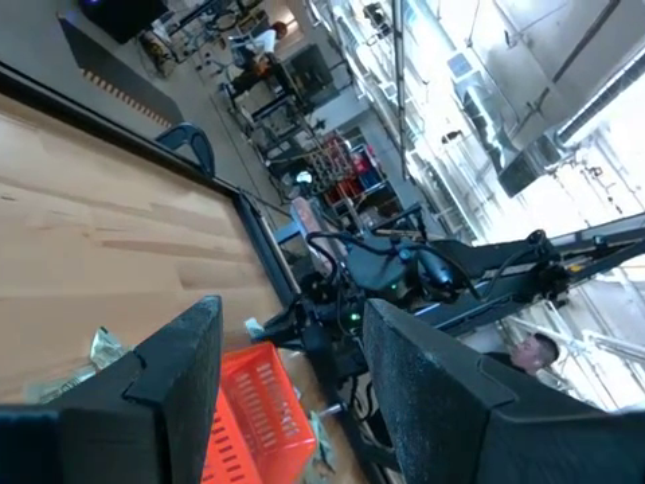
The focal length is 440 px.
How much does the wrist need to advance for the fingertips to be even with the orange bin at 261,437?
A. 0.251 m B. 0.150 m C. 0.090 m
A
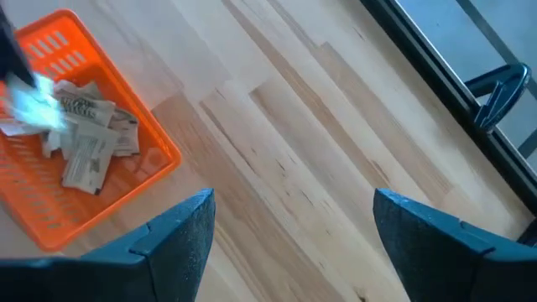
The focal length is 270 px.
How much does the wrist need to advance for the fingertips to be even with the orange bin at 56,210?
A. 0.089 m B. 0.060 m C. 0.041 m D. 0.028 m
A
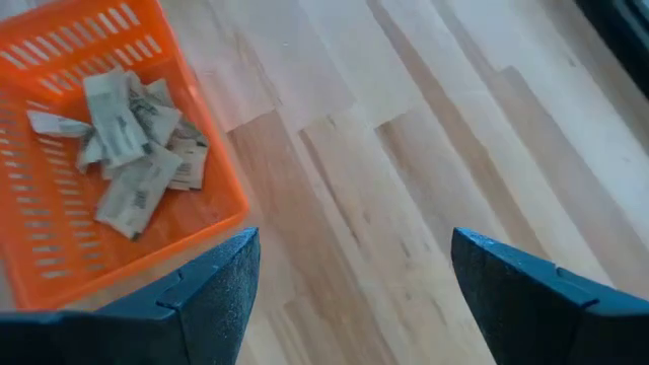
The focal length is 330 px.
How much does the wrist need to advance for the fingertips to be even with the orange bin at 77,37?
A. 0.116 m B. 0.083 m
A
